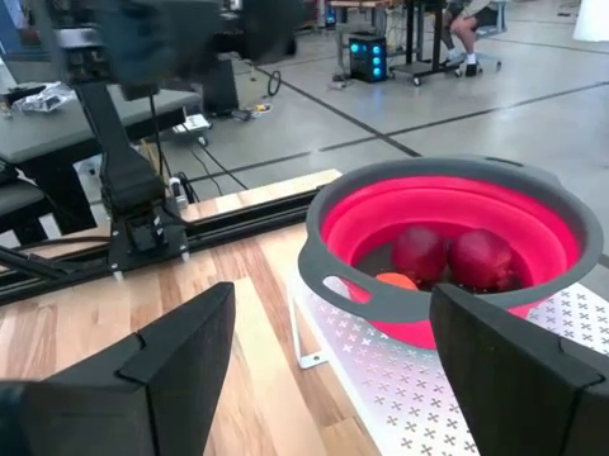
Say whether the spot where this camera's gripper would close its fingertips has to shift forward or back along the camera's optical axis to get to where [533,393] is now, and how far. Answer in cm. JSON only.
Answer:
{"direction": "back", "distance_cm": 4.2}

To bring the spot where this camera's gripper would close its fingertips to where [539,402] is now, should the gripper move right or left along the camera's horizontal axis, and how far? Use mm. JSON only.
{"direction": "right", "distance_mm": 30}

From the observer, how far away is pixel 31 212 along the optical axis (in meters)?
0.80

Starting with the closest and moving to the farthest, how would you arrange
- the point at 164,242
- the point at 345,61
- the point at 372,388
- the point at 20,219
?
the point at 372,388
the point at 164,242
the point at 20,219
the point at 345,61

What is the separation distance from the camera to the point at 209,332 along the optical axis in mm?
84

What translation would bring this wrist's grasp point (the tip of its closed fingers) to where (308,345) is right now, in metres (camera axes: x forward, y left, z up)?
(0.386, 0.003, -0.123)

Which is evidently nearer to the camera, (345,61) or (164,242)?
(164,242)

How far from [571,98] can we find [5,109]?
432.1cm

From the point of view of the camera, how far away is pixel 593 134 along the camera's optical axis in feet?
9.97

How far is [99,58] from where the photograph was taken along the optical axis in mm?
248

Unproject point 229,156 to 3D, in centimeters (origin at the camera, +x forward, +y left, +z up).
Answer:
(333.6, 61.9, 58.6)

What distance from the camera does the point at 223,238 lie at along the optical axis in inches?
27.66

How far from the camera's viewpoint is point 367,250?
0.38 meters

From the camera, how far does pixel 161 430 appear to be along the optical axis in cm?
6.3

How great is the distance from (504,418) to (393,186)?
330 mm

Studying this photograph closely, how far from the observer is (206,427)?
0.09m

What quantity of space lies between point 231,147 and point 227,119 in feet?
2.62

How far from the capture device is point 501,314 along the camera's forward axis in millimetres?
85

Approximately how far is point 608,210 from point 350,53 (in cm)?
342.7

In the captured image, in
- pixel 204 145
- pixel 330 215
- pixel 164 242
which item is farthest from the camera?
pixel 204 145

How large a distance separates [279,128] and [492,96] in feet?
6.85

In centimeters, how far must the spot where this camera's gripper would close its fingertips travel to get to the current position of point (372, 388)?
19.8

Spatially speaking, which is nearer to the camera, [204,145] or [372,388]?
[372,388]

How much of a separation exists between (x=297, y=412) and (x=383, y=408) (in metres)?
0.18

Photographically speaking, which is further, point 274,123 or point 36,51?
point 274,123

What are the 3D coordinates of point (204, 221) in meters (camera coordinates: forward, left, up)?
(0.735, 0.180, 0.013)

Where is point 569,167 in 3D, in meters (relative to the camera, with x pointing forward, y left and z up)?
(2.643, -1.687, 0.385)
